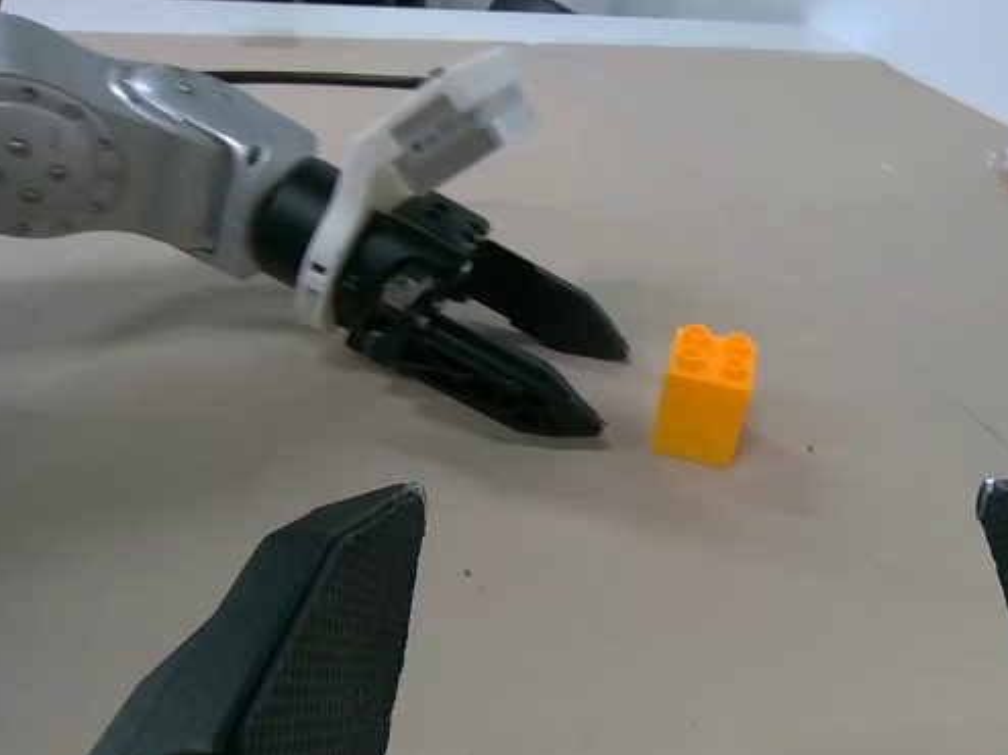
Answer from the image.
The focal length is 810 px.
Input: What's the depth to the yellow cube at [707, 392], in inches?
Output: 11.0 inches
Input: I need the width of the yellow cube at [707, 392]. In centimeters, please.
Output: 3.0 centimeters
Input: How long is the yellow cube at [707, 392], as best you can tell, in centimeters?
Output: 4.9 centimeters
